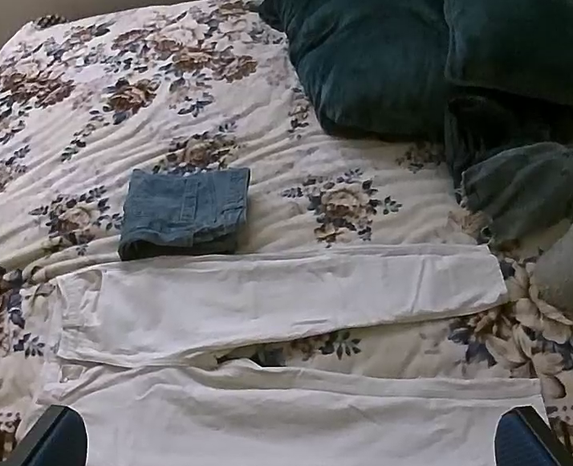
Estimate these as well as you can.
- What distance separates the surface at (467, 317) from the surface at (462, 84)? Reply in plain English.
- I'd say 0.48m.
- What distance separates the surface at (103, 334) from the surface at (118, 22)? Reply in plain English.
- I'd say 1.25m.
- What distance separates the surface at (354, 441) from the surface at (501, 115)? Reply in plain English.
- I'd say 0.70m.
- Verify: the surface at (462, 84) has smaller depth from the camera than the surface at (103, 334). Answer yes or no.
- no
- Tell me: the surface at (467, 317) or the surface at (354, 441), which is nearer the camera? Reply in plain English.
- The surface at (354, 441) is the nearer one.
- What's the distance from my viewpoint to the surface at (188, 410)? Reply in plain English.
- Approximately 0.70m.
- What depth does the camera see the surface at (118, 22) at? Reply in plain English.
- The camera is 1.57m from the surface at (118, 22).
